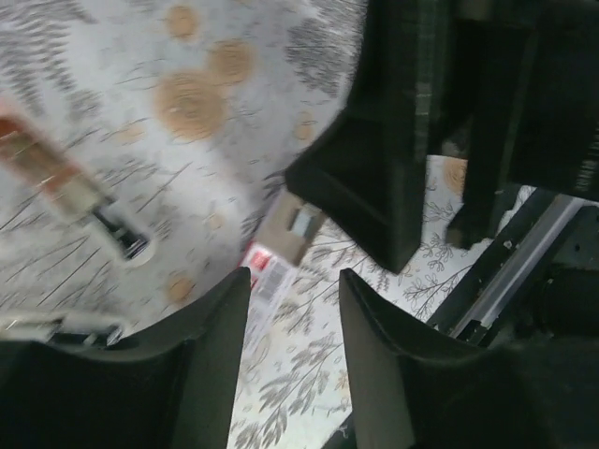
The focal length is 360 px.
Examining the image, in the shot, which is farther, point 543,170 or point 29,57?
point 29,57

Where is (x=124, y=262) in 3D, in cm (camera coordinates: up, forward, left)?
(-2.0, 22.1, 10.8)

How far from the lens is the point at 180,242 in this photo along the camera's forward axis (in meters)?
0.232

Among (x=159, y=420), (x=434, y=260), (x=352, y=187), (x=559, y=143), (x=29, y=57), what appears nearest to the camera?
(x=159, y=420)

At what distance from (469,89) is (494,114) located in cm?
1.8

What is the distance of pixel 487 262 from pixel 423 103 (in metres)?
0.268

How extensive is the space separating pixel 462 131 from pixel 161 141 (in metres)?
0.181

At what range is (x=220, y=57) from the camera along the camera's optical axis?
9.59 inches

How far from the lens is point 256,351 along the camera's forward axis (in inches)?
9.64

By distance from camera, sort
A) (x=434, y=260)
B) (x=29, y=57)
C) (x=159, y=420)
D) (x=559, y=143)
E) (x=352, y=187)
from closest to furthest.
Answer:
(x=159, y=420)
(x=559, y=143)
(x=352, y=187)
(x=29, y=57)
(x=434, y=260)

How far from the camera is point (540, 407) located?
31 millimetres

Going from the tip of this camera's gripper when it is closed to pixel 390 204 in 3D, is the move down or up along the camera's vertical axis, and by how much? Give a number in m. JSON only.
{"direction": "up", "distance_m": 0.027}

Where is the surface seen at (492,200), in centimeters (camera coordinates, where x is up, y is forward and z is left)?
(0.9, 11.6, -6.1)

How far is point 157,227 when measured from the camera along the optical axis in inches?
8.97

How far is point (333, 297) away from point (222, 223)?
0.096m

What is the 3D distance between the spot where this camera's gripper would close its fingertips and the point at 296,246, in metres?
0.102

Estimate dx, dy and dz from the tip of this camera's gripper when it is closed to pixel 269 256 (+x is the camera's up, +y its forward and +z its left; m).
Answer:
(0.001, 0.081, 0.017)

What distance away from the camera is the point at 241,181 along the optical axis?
24.5 cm

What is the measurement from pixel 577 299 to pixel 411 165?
0.263 meters

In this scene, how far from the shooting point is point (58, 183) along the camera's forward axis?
0.187 m

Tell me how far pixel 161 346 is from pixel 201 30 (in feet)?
0.762

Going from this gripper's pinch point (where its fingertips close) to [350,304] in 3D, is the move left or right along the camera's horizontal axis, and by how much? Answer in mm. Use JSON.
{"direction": "right", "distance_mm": 19}

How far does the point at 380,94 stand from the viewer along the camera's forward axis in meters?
0.107

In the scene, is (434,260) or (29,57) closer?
(29,57)

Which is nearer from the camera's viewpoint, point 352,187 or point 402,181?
point 402,181

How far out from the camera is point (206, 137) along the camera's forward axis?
23.9 cm

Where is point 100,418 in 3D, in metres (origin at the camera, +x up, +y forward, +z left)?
(-0.024, 0.045, 0.025)
